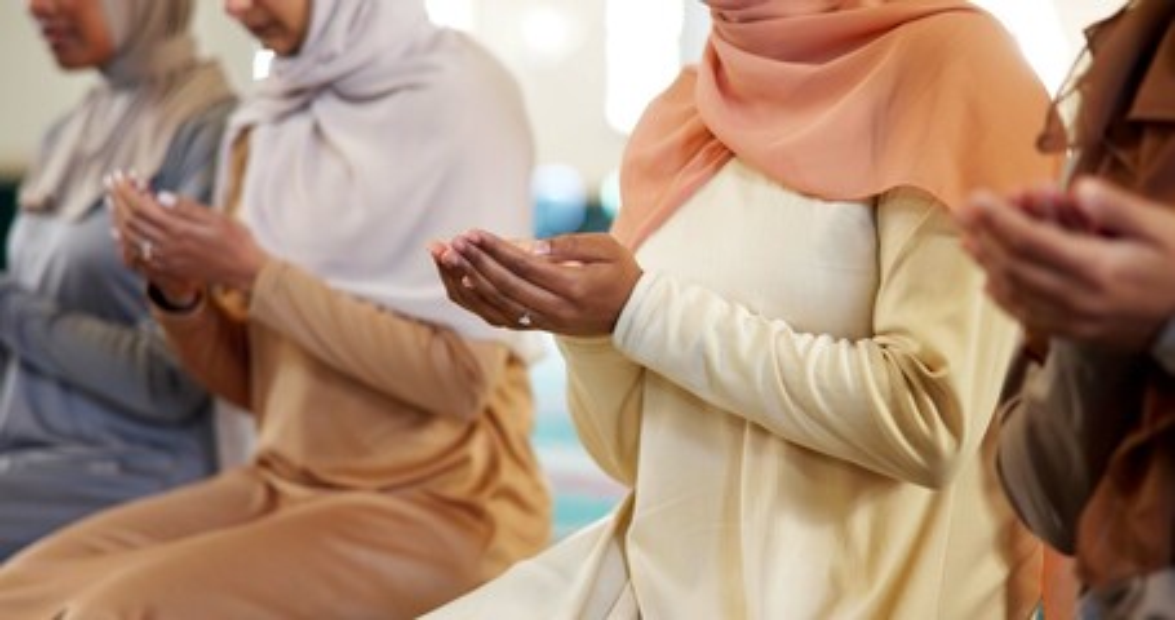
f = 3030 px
| dist the brown sleeve at [380, 344] to the sleeve cuff at [636, 313] | 2.1 ft |
| the brown sleeve at [380, 344] depth | 9.5 ft |
| farther object (point [228, 432] | the sleeve cuff at [636, 313]) | point [228, 432] |
| distant one of point [918, 187], point [471, 512] | point [471, 512] |
| point [460, 254] range from camera | 7.4 ft |
| point-to-point distance point [471, 512]–point [228, 432] | 1.7 ft |
| distance point [460, 254] to point [918, 187] | 1.1 ft |
